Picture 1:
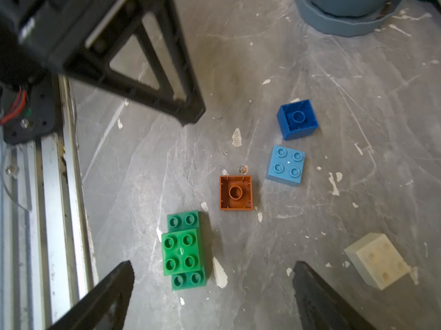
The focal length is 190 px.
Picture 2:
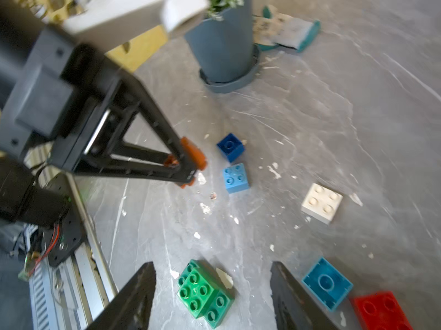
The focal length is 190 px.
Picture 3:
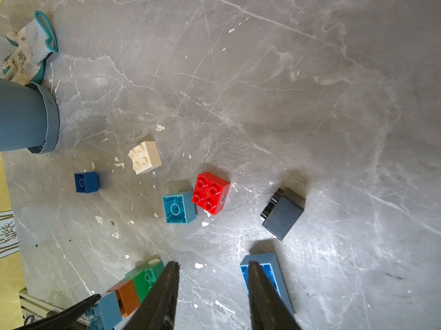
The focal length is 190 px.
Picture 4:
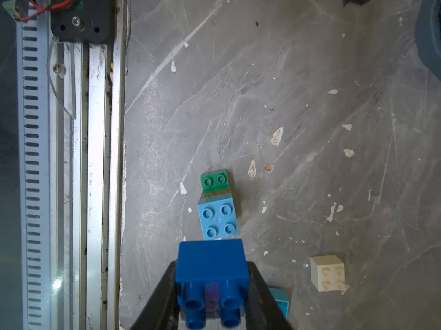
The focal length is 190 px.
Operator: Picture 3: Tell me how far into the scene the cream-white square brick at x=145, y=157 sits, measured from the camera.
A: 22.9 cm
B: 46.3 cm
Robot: A
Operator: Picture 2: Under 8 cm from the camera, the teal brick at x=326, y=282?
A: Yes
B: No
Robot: B
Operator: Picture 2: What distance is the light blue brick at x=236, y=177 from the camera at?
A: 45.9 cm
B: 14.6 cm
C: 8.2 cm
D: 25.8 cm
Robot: D
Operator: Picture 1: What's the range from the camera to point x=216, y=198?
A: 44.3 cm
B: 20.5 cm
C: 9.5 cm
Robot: B
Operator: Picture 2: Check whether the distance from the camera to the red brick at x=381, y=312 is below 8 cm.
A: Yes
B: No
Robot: B
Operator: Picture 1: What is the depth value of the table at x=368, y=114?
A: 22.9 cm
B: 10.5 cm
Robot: A
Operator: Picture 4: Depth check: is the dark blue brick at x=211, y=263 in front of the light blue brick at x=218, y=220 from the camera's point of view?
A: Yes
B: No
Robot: A
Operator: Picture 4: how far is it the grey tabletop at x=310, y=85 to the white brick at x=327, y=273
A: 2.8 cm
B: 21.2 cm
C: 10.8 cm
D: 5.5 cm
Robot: B
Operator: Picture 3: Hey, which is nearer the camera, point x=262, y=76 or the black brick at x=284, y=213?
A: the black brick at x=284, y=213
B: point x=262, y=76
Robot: A
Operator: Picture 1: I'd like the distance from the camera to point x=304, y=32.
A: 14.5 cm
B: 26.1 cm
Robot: B
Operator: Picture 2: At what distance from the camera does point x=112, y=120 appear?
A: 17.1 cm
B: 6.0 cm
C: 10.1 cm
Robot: C
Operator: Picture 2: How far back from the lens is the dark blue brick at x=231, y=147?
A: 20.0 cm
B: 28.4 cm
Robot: B
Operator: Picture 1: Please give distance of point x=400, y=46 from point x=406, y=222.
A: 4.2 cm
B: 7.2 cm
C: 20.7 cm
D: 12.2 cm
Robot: C
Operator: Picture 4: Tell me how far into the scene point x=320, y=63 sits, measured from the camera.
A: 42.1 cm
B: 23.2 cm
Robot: B
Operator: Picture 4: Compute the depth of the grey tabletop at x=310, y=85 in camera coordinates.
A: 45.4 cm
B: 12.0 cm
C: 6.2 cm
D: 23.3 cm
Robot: D
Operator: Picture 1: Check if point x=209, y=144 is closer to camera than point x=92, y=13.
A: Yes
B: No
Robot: B
